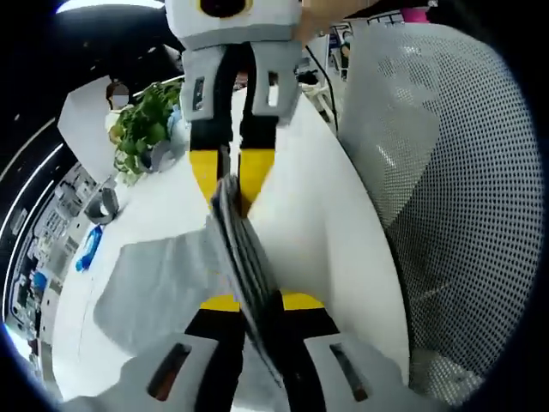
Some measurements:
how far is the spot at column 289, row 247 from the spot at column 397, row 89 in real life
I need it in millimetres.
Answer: 201
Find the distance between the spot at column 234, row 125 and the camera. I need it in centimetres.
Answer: 50.8
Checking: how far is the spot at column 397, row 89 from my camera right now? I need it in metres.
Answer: 0.120
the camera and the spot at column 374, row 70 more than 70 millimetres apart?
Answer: Yes
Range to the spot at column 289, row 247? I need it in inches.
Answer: 6.6
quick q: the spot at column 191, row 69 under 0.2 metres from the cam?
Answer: Yes
